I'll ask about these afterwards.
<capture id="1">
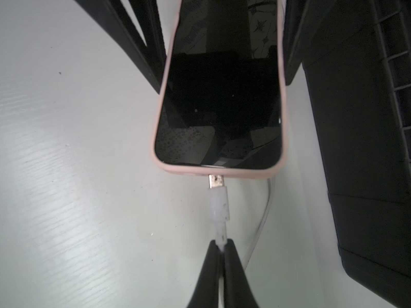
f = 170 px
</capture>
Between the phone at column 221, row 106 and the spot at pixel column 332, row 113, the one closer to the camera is the phone at column 221, row 106.
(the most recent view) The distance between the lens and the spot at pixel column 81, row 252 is 160 millimetres.
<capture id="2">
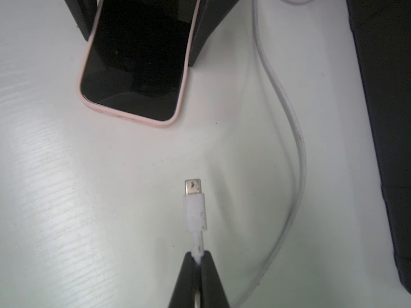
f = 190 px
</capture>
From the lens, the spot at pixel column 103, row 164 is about 143 millimetres away.
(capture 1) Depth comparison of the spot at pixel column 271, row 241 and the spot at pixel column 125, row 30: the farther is the spot at pixel column 271, row 241.
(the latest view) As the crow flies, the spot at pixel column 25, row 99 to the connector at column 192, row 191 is 142 millimetres.
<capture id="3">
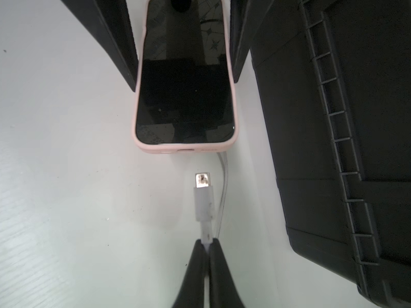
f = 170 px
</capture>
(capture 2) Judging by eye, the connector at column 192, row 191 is 89 millimetres from the camera.
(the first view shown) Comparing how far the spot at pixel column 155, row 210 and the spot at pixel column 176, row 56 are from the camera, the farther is the spot at pixel column 155, row 210.
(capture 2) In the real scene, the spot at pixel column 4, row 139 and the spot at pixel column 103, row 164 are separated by 66 millimetres, point to point.
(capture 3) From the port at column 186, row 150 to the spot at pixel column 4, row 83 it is 169 millimetres.
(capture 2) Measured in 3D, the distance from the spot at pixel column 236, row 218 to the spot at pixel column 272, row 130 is 87 millimetres.
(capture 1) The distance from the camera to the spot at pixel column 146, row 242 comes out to 174 millimetres.
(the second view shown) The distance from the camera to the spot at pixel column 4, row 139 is 125 millimetres.
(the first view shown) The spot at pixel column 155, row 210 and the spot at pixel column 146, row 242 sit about 28 millimetres from each other.
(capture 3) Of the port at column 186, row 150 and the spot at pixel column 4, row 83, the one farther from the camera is the spot at pixel column 4, row 83.
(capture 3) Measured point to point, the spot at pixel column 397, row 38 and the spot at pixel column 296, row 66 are 85 millimetres apart.
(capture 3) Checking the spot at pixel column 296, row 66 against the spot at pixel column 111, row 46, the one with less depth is the spot at pixel column 111, row 46.
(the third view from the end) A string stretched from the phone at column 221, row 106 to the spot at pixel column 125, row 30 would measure 54 millimetres.
